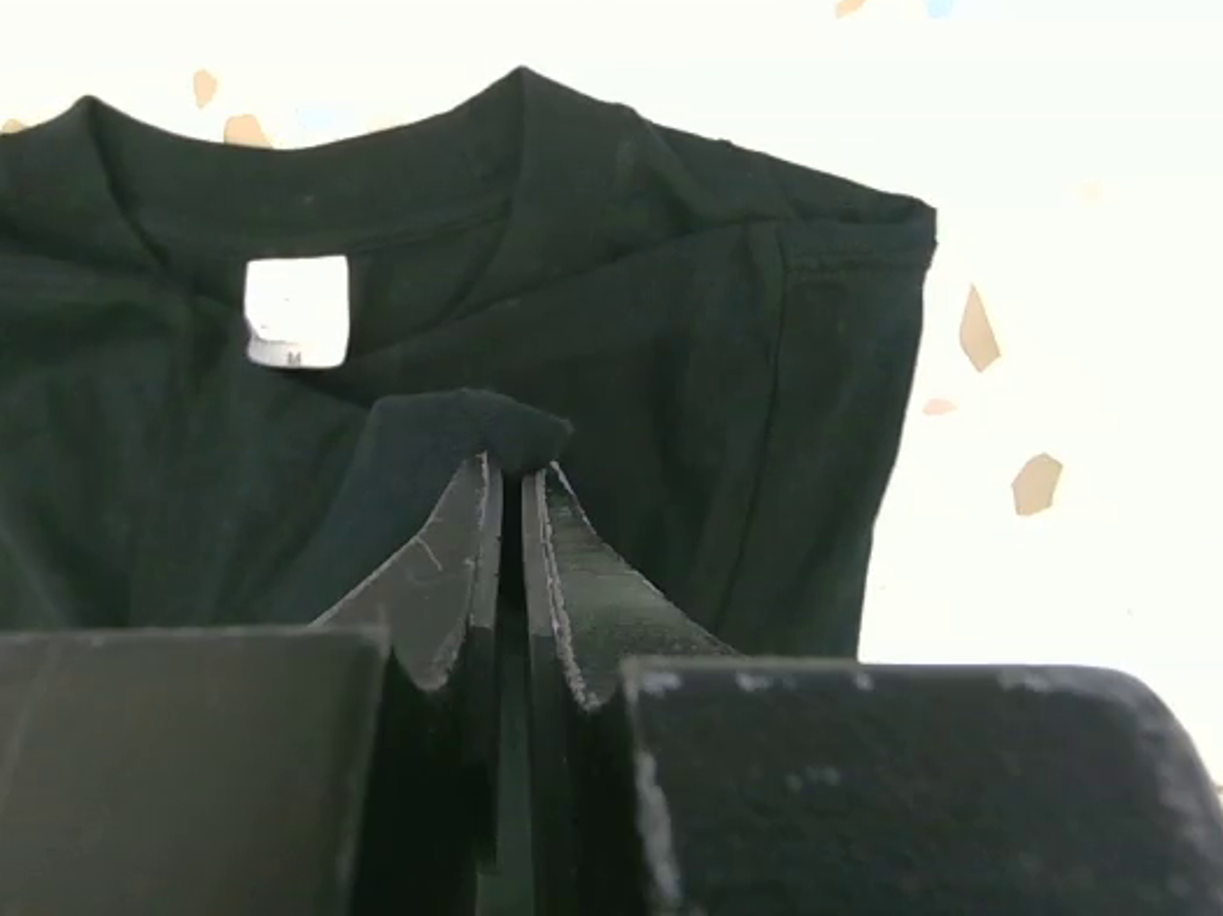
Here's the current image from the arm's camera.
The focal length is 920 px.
<question>If this photo were rotated 90 degrees counterclockwise, would the white tag @ x=301, y=311 end up nearer the top or bottom?</question>
<answer>Bottom.</answer>
<question>Which side of the frame, left or right, is free of the white tag @ x=301, y=311?</question>
<answer>Right.</answer>
